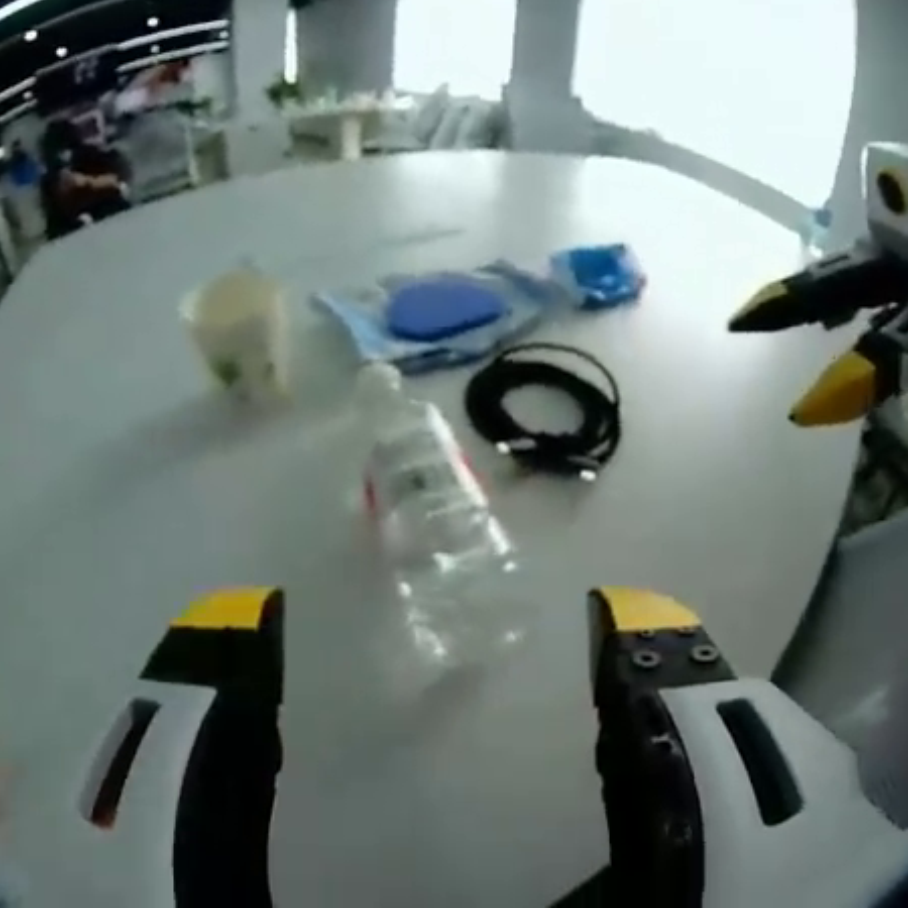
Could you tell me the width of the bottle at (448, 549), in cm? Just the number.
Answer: 4.9
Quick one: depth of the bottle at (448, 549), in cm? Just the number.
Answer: 17.6
